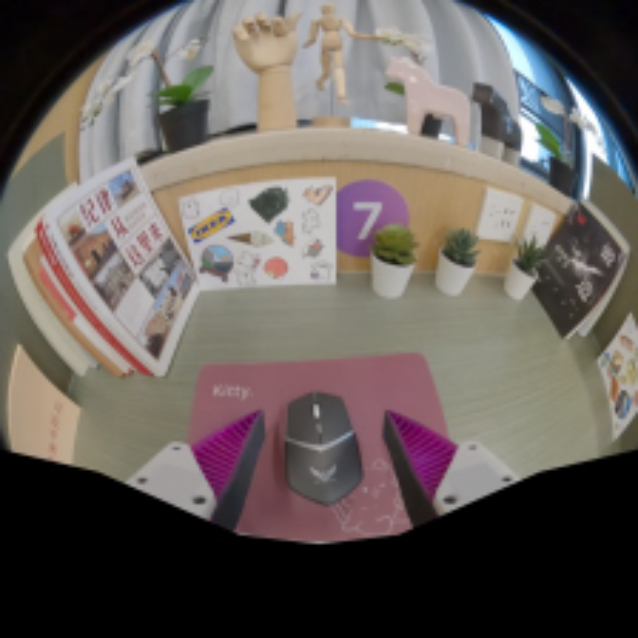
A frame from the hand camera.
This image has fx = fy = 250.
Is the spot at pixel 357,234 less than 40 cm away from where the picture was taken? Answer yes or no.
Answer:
yes
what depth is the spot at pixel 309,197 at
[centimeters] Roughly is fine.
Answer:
approx. 29 cm
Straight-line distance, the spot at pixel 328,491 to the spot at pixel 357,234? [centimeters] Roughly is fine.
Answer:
approx. 31 cm
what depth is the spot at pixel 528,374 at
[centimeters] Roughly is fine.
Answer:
approx. 24 cm
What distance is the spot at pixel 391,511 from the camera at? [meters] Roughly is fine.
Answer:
approx. 0.16 m
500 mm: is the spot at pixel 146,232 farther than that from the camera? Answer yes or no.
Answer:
no
